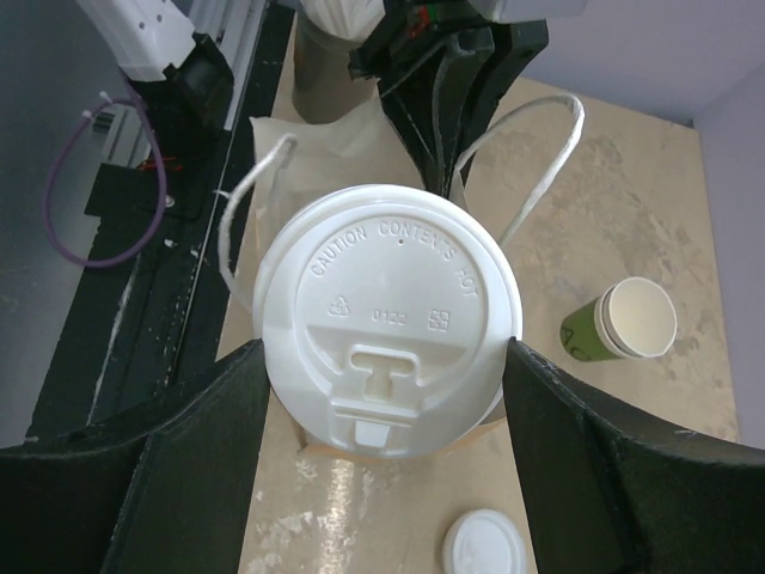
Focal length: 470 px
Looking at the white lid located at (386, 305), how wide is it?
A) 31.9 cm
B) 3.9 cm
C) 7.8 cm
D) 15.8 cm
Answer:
C
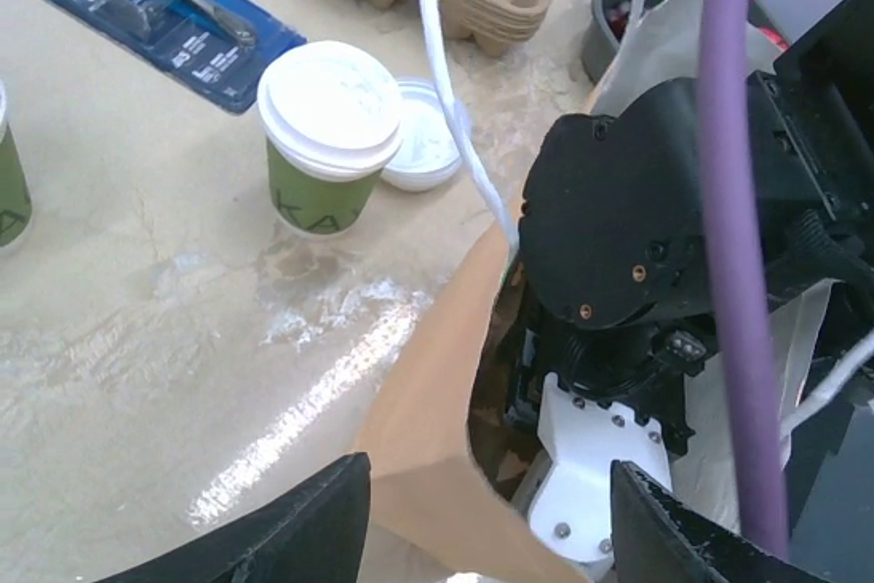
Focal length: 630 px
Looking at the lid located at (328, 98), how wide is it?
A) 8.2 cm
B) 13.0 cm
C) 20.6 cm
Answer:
A
